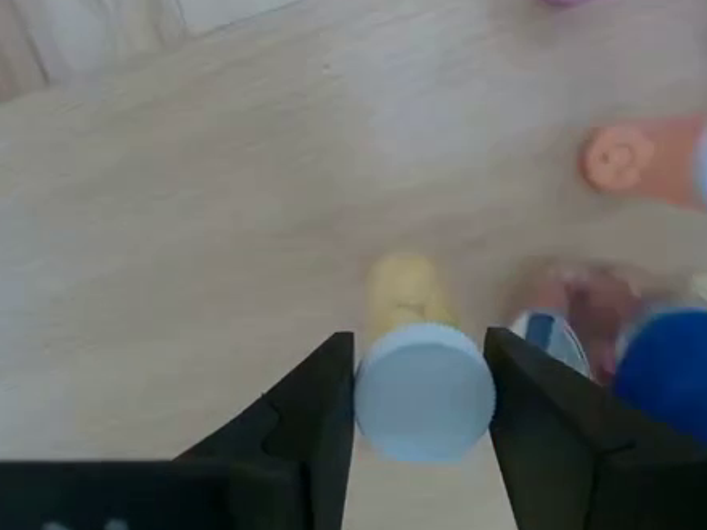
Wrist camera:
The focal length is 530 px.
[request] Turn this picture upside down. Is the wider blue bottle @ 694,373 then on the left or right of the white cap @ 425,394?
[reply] left
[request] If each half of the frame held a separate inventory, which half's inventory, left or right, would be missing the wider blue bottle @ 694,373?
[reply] left
